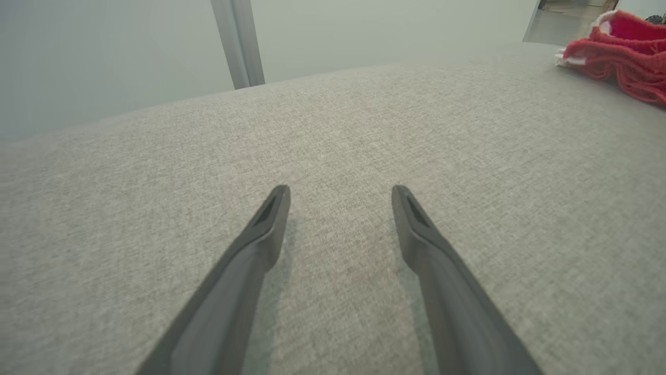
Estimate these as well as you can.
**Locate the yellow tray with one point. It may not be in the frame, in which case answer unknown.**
unknown

**How much distance separates the camera from pixel (x=258, y=116)?**
19.3 centimetres.

